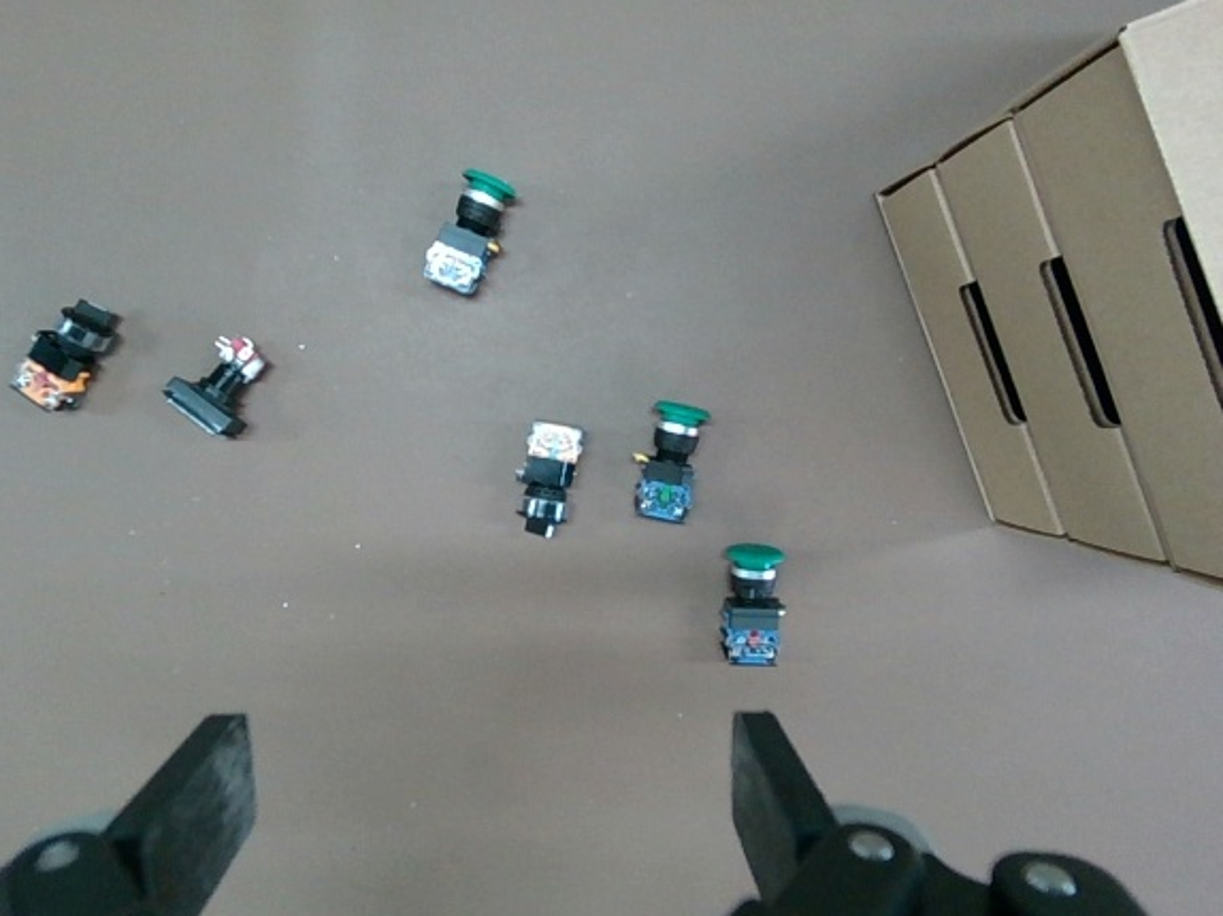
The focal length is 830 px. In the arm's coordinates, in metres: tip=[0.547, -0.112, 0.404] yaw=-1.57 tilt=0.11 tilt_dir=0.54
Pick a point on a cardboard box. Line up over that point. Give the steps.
Cardboard box: at (1096, 314)
Going straight down, the gripper lands at: (559, 522)
Gap right in the picture ≈ 0.259 m
Gap up in the picture ≈ 0.113 m
Picture right, in the arm's axes = (cos(yaw), sin(yaw)) = (cos(-1.57), sin(-1.57)) = (0.001, -1.000)
Picture up, in the arm's axes = (-sin(yaw), cos(yaw)) = (1.000, 0.001)
Move = gap right * picture right + gap up * picture up = 0.259 * (0.001, -1.000) + 0.113 * (1.000, 0.001) = (0.113, -0.259) m
Target = tip + move = (0.547, -0.112) + (0.113, -0.259) = (0.660, -0.371) m
Distance to move = sqrt(0.113^2 + (-0.259)^2) = 0.283 m
Lined up to begin with (within 0.02 m)? 0.283 >= 0.02, so no
